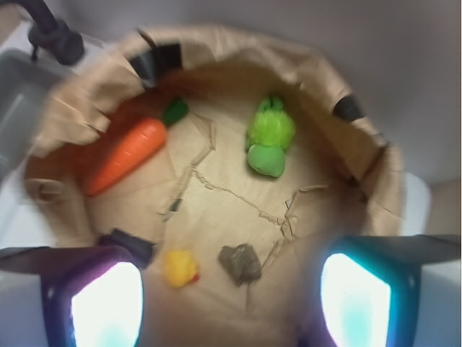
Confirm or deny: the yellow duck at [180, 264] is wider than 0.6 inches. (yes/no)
Yes.

